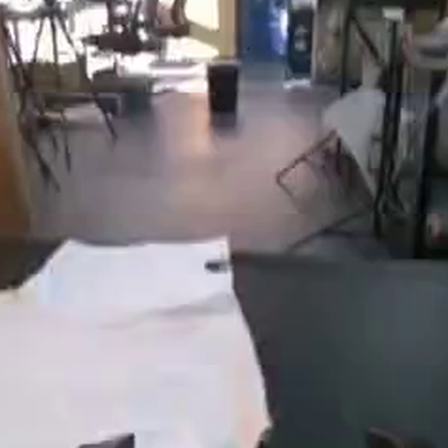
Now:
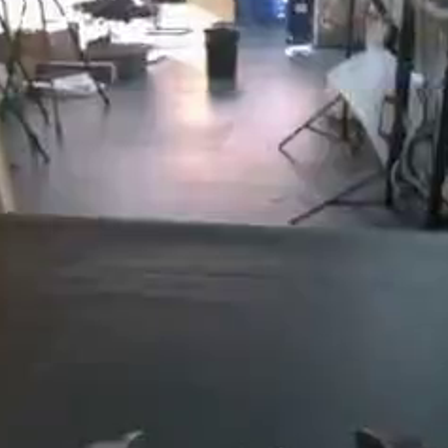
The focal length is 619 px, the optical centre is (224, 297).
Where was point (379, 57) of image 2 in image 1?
[370, 97]
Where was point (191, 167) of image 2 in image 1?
[193, 196]
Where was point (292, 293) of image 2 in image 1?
[273, 302]
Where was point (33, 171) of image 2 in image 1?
[45, 197]
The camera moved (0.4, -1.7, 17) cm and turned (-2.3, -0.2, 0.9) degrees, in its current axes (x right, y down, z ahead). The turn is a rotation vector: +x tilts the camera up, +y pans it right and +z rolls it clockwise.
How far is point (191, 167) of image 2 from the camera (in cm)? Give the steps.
Same point in image 1: (193, 196)
Lens distortion: small
Corrected for the turn = (193, 196) rotated by (2.3, 0.2, -0.9) degrees = (193, 171)
Parallax in y = 171 - 167 = 4 px, too small to triangulate
Depth by eye: about 317.3 cm
